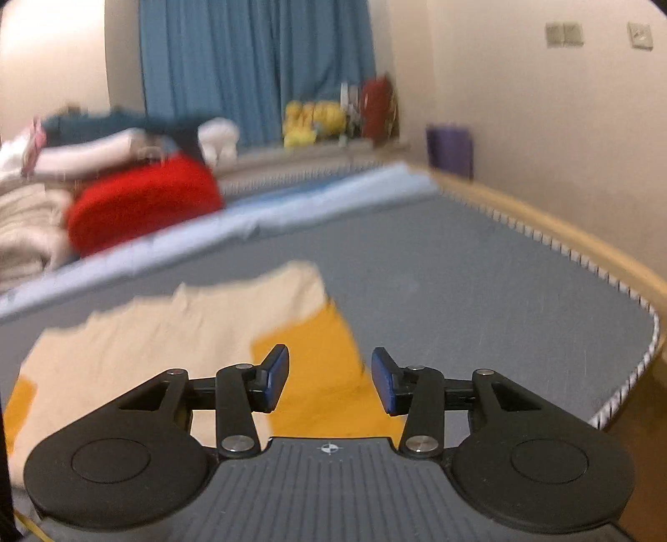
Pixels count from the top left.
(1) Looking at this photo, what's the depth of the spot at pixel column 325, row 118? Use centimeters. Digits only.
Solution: 157.0
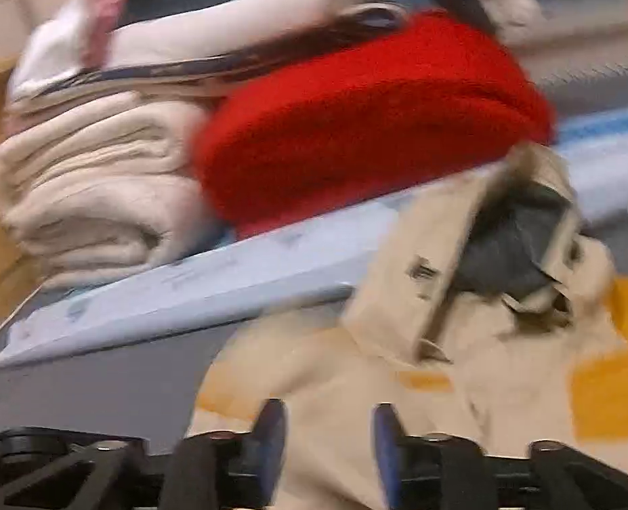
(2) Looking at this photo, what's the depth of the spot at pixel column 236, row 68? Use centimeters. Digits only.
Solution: 88.2
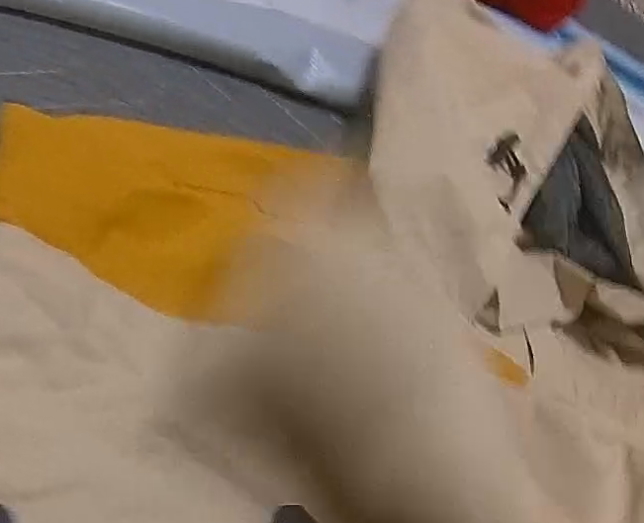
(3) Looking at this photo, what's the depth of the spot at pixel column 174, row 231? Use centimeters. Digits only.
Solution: 32.5
